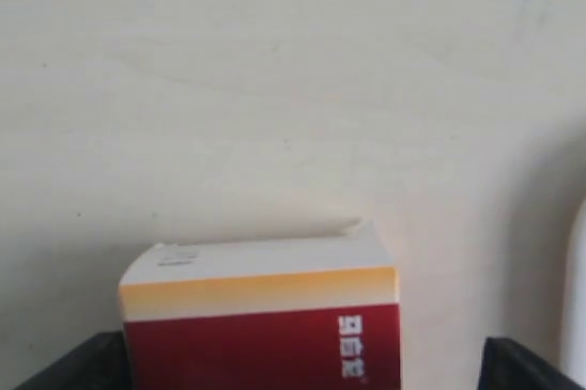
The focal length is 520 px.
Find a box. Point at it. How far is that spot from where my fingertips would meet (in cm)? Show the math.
Where the fingertips would meet: at (313, 372), depth ≈ 12.0 cm
Box: at (263, 342), depth ≈ 10.8 cm
Ahead = object depth − fingertip depth = 10.8 − 12.0 = -1.2 cm
Right of the fingertips ≈ -1.0 cm
Down from the fingertips ≈ -0.9 cm
Distance = √(ahead² + right² + down²) = √((-1.2)² + (-1.0)² + (-0.9)²) = 1.8 cm
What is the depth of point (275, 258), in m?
0.115
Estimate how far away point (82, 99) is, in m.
0.131
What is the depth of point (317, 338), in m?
0.108
